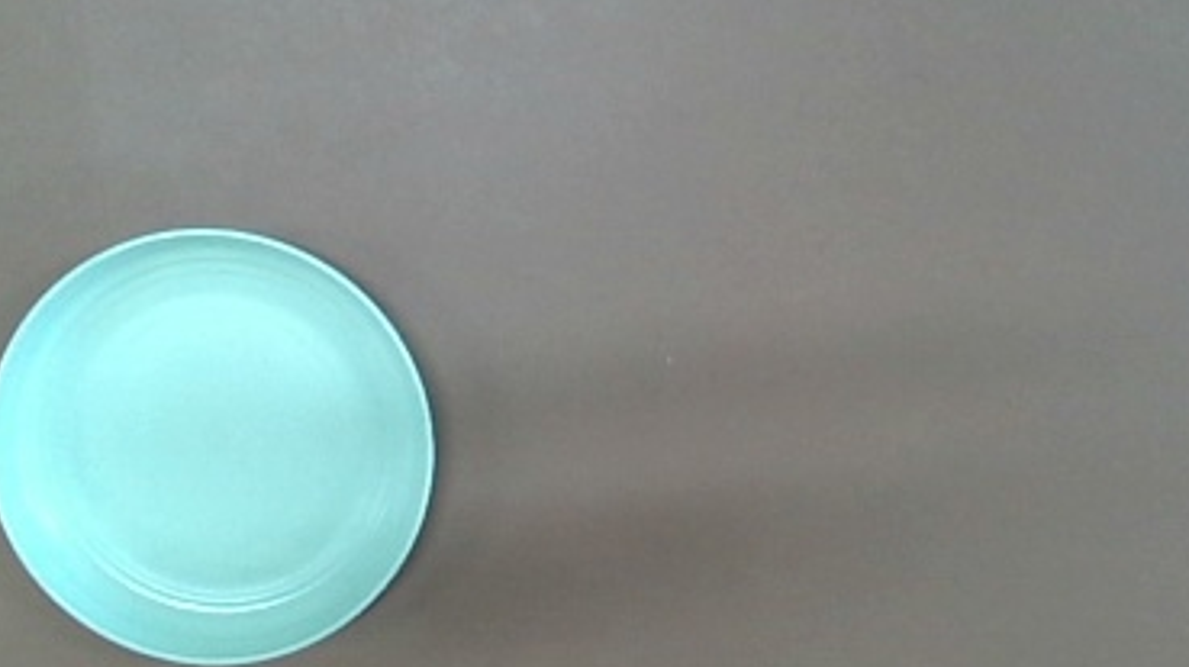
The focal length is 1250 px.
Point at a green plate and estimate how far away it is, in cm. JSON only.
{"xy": [207, 449], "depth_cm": 57.4}
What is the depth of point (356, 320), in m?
0.559
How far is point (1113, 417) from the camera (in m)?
0.570
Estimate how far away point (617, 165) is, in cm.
55.8
